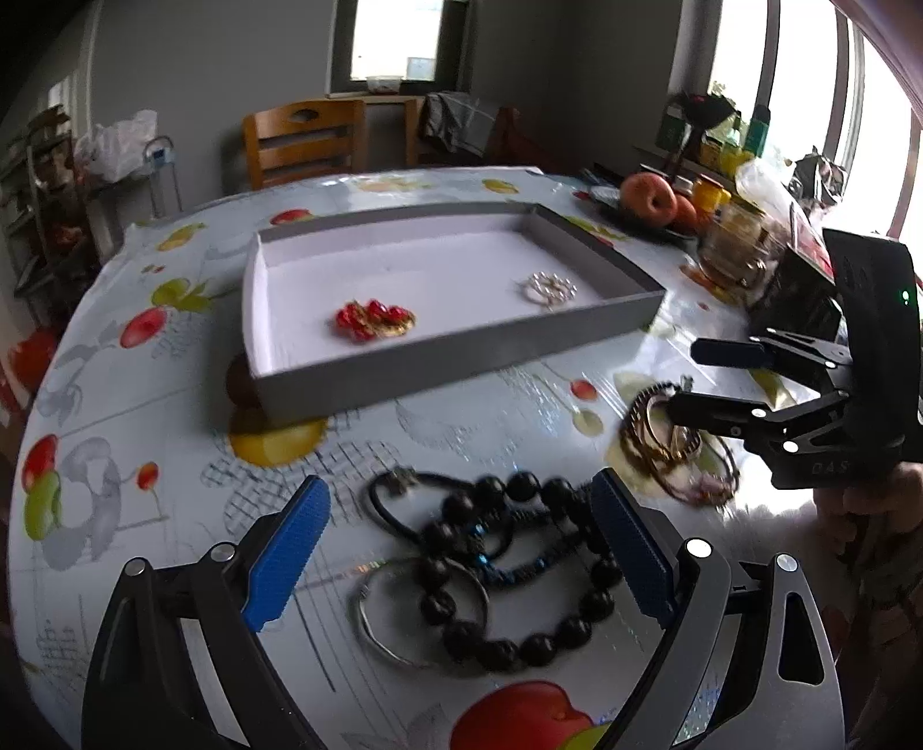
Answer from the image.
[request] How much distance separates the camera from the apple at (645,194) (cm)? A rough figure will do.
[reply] The camera is 42 cm from the apple at (645,194).
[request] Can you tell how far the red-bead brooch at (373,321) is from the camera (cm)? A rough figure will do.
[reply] Roughly 22 cm.
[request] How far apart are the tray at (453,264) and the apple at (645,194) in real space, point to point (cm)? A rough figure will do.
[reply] ~35 cm
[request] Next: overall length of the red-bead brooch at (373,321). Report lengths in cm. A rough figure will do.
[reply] Approximately 5 cm.
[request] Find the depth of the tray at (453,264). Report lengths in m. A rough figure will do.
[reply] Roughly 0.30 m from the viewpoint.
